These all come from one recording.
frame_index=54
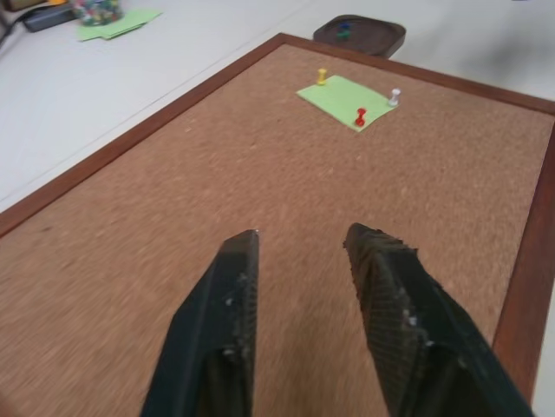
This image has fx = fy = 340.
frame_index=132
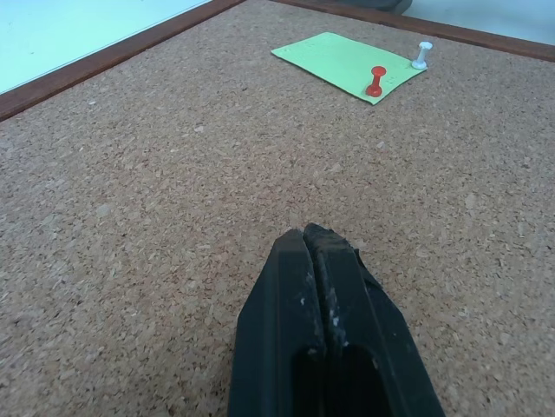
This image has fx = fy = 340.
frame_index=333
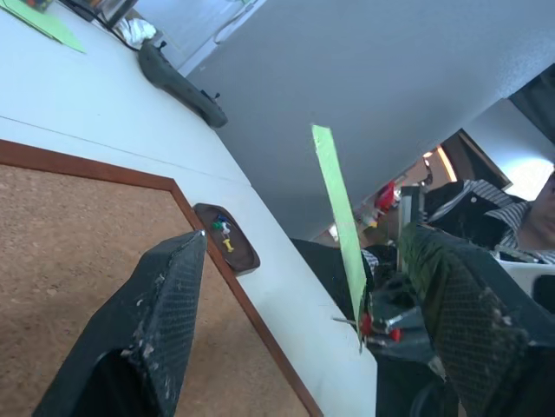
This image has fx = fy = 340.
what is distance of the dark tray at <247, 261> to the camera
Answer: 392 mm
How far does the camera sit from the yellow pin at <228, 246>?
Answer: 370 mm
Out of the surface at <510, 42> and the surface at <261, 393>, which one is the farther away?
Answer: the surface at <510, 42>
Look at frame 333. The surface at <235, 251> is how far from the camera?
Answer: 380 mm
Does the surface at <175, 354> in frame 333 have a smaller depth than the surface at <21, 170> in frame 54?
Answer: yep
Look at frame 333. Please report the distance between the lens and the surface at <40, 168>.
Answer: 200 mm
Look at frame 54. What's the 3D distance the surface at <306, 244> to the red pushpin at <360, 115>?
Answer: 121 mm
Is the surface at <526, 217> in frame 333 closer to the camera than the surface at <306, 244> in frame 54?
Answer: nope
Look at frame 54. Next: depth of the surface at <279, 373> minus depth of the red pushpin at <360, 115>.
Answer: -110 mm
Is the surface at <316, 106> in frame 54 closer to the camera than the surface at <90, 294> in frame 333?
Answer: nope
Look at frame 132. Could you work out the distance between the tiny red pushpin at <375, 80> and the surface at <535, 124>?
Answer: 74 mm
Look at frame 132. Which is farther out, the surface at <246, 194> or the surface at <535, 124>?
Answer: the surface at <535, 124>
